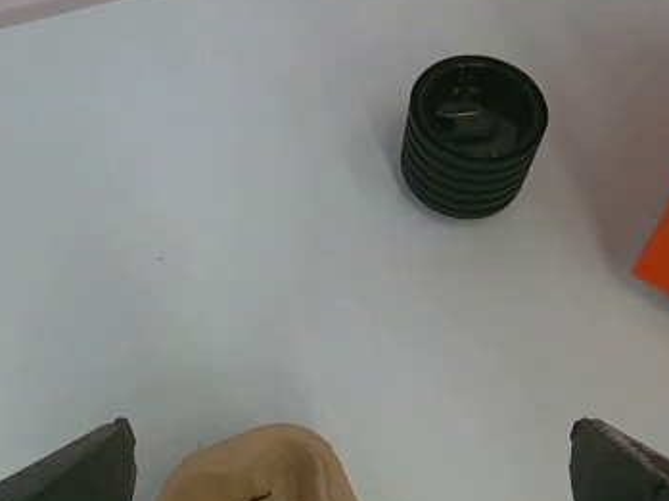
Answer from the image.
(1) Which direction in the camera image, right or left, would you advise sending the gripper so it ends up farther from the black cup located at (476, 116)?
Solution: left
(2) To tap the black cup on the edge nearest to the gripper, which edge should the gripper aim for, right or left as seen by the camera?
Solution: left
